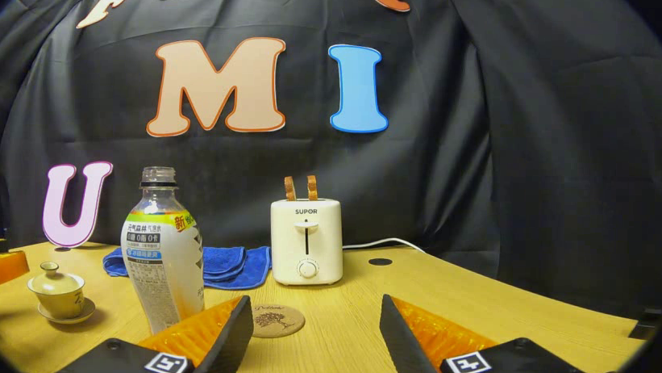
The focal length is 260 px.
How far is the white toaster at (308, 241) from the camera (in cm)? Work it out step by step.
True size ≈ 12.3 cm
Edge pixels: (271, 242), (341, 241)
Size in the image = √((341 − 271)² + (242 − 241)²) = 70 px
Depth = focal length × true size / size in the image = 260 × 12.3 / 70 = 45.7 cm
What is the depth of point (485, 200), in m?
0.706
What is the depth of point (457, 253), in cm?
72.9
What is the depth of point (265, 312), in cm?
31.7
